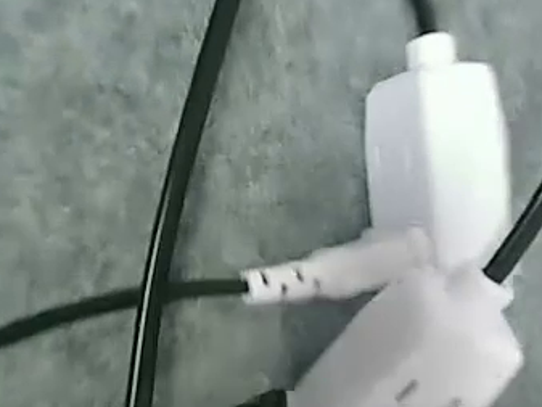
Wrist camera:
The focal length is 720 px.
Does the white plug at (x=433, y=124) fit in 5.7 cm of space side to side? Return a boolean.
True
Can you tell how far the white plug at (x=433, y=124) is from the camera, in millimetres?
151 mm
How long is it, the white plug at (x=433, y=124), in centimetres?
5.1 cm
